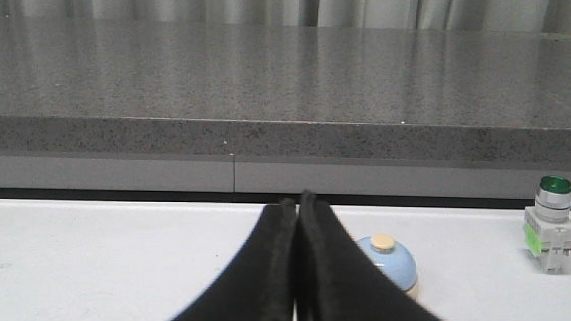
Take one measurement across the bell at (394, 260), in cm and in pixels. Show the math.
Physical size ≈ 5.0 cm
Endpoints: (370, 236), (416, 281)
Apparent size = √((416 - 370)² + (281 - 236)²) = 64 px
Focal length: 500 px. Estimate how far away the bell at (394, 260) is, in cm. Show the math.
Distance from the camera = focal length × physical size / apparent size = 500 × 5.0 / 64 = 39.1 cm
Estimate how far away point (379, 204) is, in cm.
55.7
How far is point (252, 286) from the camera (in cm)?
8.2
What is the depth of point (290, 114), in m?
0.54
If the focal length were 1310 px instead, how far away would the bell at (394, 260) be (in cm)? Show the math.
Distance from the camera = focal length × physical size / apparent size = 1310 × 5.0 / 64 = 102.3 cm
